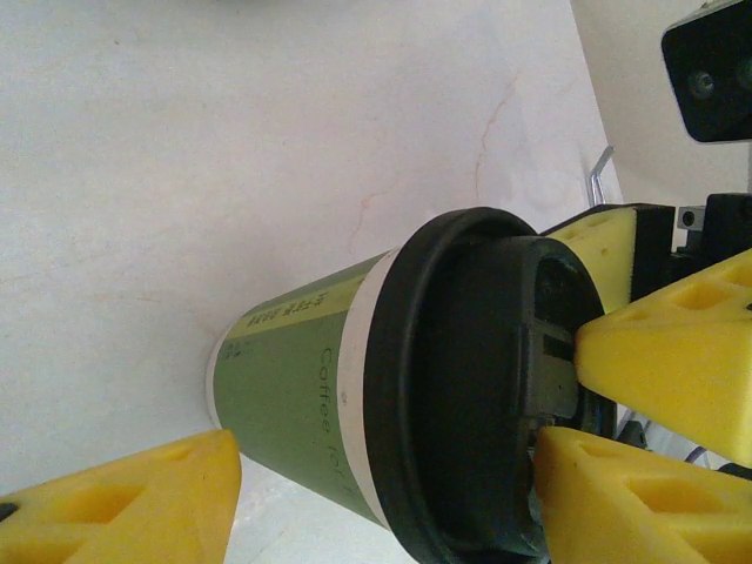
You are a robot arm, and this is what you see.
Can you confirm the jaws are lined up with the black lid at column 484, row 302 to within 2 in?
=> Yes.
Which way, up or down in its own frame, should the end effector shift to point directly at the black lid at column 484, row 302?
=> Up.
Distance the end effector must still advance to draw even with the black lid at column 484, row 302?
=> 1.1 cm.
